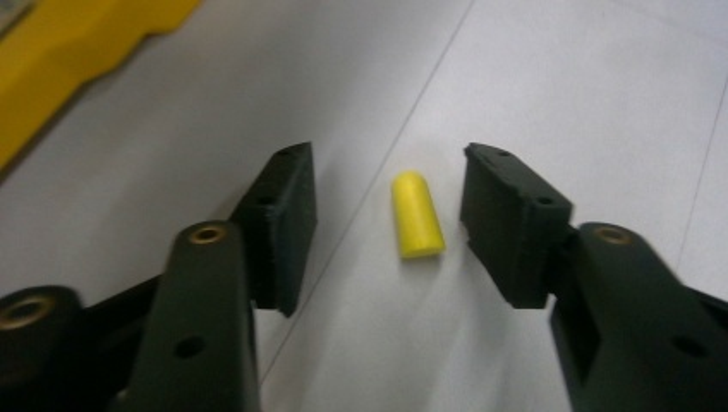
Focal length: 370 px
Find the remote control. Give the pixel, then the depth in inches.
I can't see the remote control here.
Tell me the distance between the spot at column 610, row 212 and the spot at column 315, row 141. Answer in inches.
3.7 inches
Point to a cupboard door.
There isn't a cupboard door in this view.
